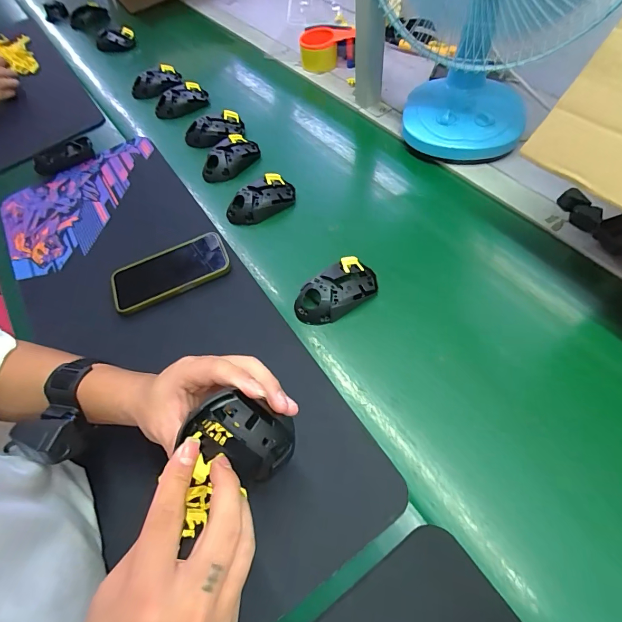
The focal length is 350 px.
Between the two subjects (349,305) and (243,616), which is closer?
(243,616)

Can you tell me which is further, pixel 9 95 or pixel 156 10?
pixel 156 10

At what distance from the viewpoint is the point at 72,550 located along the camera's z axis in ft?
0.96

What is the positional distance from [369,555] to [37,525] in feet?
0.91

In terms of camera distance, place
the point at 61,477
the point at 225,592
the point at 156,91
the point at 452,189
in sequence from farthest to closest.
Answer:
the point at 156,91
the point at 452,189
the point at 61,477
the point at 225,592

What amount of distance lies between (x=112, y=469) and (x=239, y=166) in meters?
0.50

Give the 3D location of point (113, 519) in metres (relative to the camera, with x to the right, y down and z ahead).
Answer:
(-0.203, 0.215, 0.365)

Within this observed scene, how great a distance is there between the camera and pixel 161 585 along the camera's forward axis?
17.8 centimetres

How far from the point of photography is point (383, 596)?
14.22 inches

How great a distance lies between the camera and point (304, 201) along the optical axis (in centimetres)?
70.3

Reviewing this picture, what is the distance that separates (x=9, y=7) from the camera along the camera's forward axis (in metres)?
1.37

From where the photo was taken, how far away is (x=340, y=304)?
455 millimetres

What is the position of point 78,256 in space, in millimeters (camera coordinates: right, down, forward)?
(-370, -87, 563)

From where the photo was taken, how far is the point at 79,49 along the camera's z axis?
3.499ft

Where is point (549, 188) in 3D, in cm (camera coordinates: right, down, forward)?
(36.8, -18.8, 54.6)

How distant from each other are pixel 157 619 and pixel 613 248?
2.028 ft

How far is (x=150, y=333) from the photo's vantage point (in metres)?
0.51

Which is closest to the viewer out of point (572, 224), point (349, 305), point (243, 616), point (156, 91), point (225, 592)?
point (225, 592)

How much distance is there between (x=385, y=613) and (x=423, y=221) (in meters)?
0.51

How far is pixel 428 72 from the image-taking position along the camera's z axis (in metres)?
0.75

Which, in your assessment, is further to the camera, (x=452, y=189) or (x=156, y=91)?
(x=156, y=91)

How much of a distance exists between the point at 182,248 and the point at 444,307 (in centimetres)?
40.8

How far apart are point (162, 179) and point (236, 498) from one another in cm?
57.8
